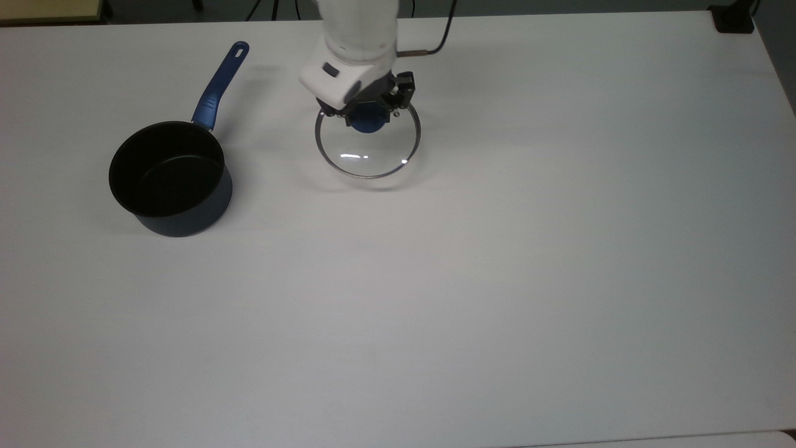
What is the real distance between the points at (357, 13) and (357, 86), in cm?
11.4
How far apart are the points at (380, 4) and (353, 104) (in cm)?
23.7
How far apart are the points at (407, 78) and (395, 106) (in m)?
0.06
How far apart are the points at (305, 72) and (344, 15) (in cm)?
11.2
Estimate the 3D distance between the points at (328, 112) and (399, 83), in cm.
11.7
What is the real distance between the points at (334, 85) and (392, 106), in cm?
18.2
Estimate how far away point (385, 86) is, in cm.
73.2
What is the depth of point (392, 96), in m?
0.82
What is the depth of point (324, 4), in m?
0.57
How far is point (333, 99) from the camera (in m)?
0.65
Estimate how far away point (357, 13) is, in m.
0.56
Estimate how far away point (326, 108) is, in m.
0.80
